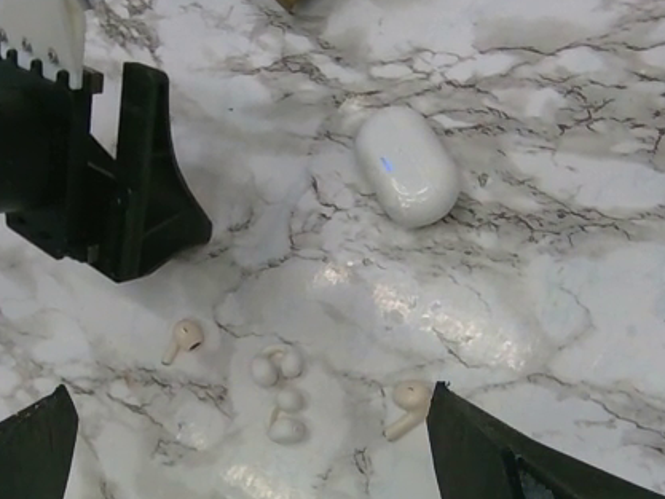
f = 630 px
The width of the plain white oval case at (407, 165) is 3.8 cm.
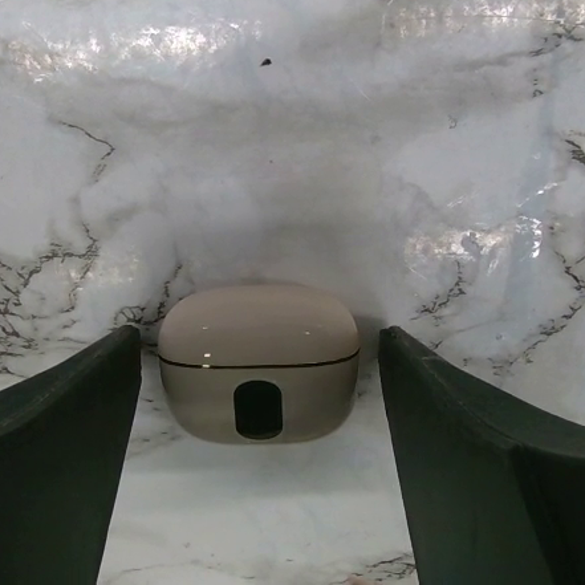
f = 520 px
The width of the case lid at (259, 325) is 2.1 cm.
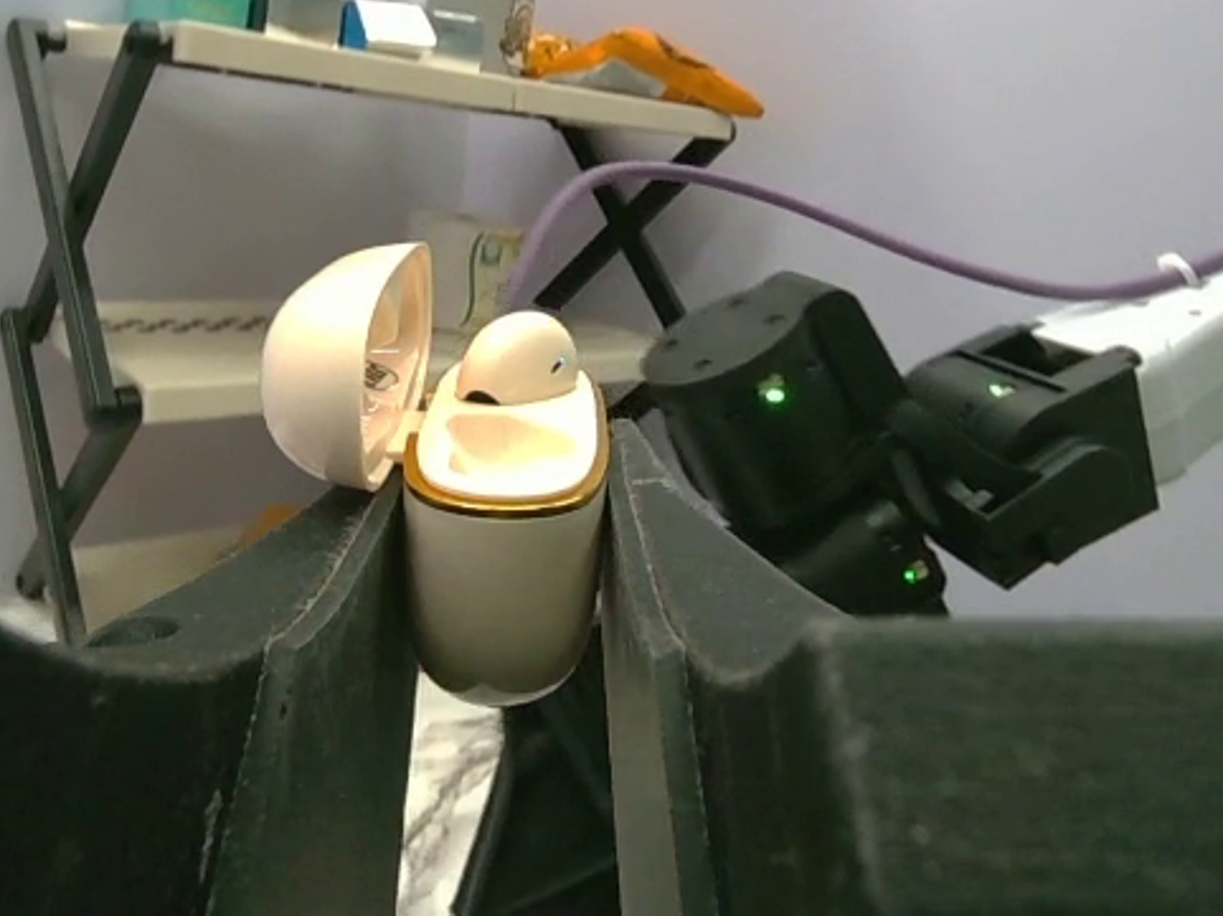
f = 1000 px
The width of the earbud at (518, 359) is 1.4 cm.
